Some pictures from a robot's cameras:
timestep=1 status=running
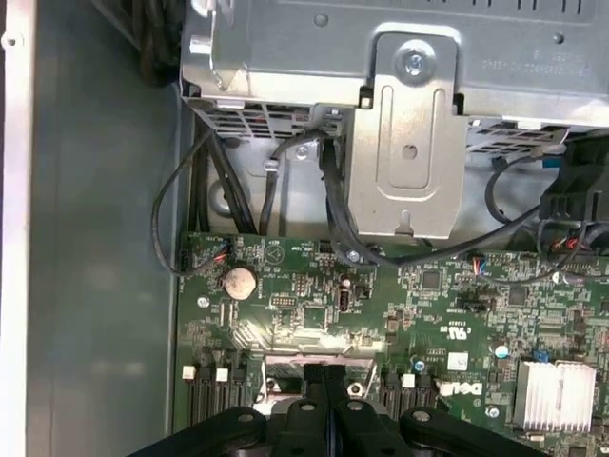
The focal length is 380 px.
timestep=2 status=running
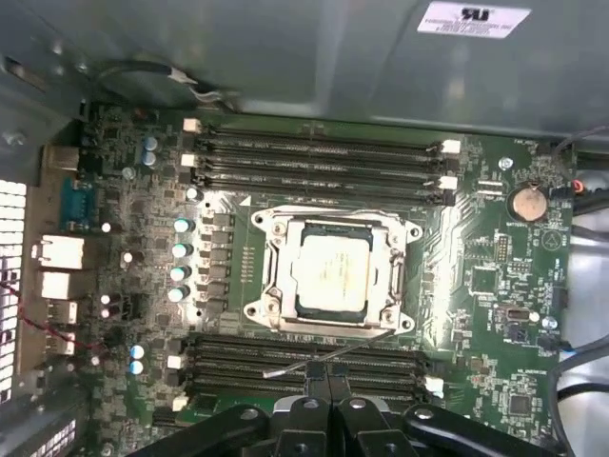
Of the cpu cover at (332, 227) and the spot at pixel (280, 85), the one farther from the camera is the cpu cover at (332, 227).
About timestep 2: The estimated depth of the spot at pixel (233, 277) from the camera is 23 centimeters.
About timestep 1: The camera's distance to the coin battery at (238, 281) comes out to 24 centimeters.
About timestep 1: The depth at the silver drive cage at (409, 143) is 16 centimeters.
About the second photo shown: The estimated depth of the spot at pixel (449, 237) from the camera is 23 centimeters.
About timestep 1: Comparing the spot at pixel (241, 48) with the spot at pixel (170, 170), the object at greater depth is the spot at pixel (170, 170).
